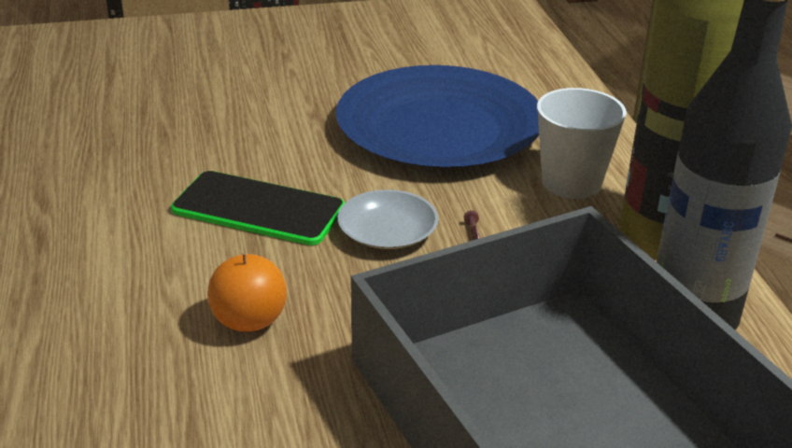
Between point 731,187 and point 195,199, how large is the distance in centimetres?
49.4

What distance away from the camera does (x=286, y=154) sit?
1.081 metres

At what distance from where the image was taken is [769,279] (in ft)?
6.567

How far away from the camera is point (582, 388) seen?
79.8cm

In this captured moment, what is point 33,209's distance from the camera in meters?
0.991

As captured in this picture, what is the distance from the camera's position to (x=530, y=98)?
3.750 feet

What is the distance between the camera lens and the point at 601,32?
2920 mm

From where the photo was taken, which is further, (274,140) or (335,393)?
(274,140)

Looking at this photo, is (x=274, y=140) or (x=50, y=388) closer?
(x=50, y=388)

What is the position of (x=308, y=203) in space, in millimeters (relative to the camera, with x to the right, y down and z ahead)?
(-83, -20, 992)

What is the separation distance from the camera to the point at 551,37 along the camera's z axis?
1.324 m

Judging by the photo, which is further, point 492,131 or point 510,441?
point 492,131

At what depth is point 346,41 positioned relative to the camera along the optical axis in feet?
4.285

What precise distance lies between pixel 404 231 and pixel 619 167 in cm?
25.4

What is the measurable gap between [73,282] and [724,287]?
1.781 feet

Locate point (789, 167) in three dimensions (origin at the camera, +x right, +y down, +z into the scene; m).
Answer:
(0.883, -0.127, 2.340)

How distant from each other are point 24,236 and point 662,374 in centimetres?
57.5
